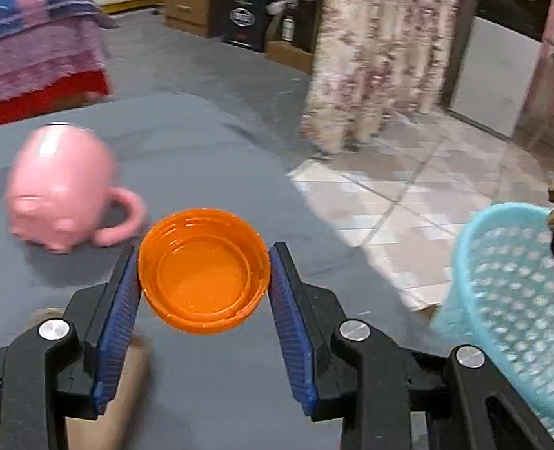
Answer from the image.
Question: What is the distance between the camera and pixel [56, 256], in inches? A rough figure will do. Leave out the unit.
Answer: 10

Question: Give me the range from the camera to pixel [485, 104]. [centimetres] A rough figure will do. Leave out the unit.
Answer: 166

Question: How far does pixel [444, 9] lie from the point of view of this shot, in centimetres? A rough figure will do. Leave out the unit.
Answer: 130

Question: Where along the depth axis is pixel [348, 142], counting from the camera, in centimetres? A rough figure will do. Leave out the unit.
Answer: 142

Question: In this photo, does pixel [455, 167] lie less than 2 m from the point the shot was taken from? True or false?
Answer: True

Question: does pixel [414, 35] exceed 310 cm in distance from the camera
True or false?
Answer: False

